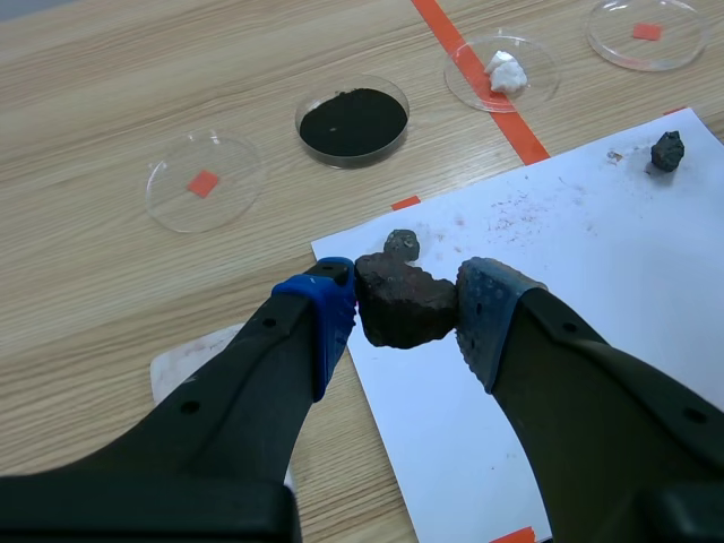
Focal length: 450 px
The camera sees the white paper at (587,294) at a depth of 10.6 inches.
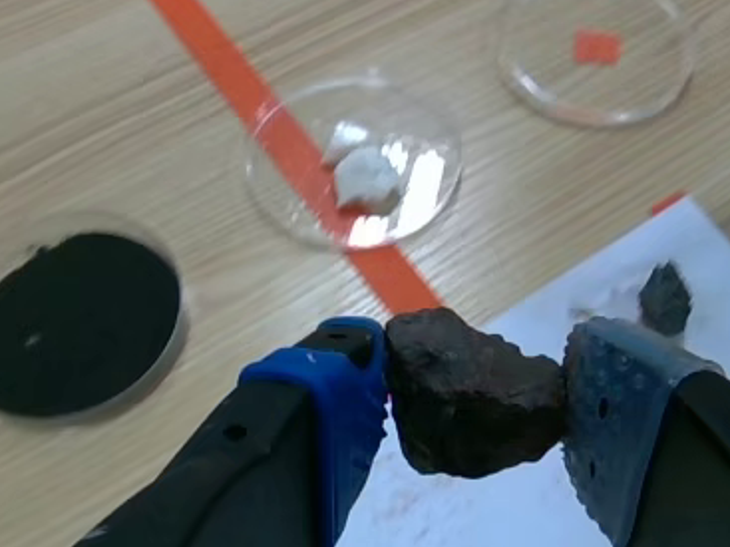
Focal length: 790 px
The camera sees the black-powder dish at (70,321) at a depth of 11.8 inches.
